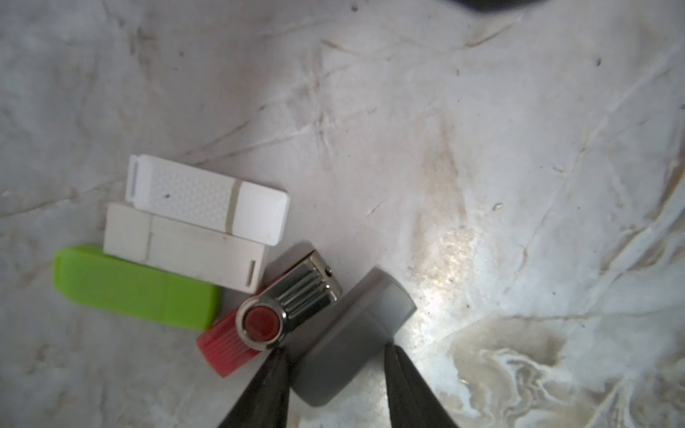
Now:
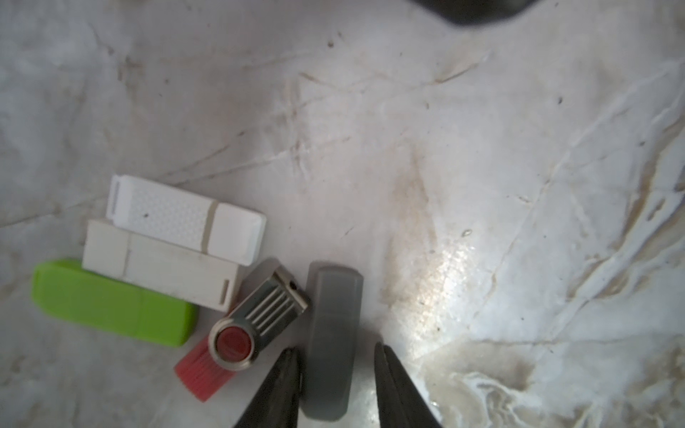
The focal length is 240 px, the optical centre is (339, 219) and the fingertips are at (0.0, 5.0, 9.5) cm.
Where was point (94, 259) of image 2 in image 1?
[115, 243]
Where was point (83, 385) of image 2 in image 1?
[109, 372]
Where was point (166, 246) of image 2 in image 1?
[189, 228]
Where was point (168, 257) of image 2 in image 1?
[192, 239]
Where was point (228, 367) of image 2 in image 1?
[254, 346]
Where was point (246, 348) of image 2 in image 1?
[275, 329]
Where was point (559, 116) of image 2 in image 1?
[597, 80]
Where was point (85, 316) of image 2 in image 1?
[109, 301]
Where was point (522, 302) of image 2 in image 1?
[554, 277]
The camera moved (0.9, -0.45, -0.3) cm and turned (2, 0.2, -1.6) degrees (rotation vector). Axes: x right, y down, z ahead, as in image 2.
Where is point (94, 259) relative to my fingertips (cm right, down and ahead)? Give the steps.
In image 1: (115, 243)
Lens distortion: small
Without the rotation = (115, 243) rotated by (-2, -0.2, 1.6) degrees = (112, 245)
Shift in x = 112 - 94 = 18 px
Pixels from centre = 112 - 339 = -227 px
Depth = (focal length · move right - pixels from centre · move ahead) / shift = (240 · 0.9 - (-227) · (-0.3)) / 18 = (216 - 68.1) / 18 = 147.9 / 18 = 8.2 cm
Right of the camera = (x - centre x) · depth / focal length = (94 - 339) · 8.2 / 240 = -8.4 cm
Down from the camera = (y - centre y) · depth / focal length = (259 - 219) · 8.2 / 240 = 1.4 cm
Offset = (right, down, depth) - fingertips = (-8.4, 1.4, 8.2) - (0.0, 5.0, 9.5) = (-8.4, -3.6, -1.3) cm
Is that point where the fingertips would close? no
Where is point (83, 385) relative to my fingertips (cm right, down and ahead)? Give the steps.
In image 1: (109, 372)
Lens distortion: small
Without the rotation = (109, 372) rotated by (-2, -0.2, 1.6) degrees = (98, 378)
Shift in x = 98 - 83 = 15 px
Pixels from centre = 98 - 339 = -241 px
Depth = (focal length · move right - pixels from centre · move ahead) / shift = (240 · 0.9 - (-241) · (-0.3)) / 15 = (216 - 72.3) / 15 = 143.7 / 15 = 9.6 cm
Right of the camera ≈ -10.3 cm
Down from the camera ≈ 6.2 cm
Offset = (right, down, depth) - fingertips = (-10.3, 6.2, 9.6) - (0.0, 5.0, 9.5) = (-10.3, 1.2, 0.1) cm
Is that point where the fingertips would close? no
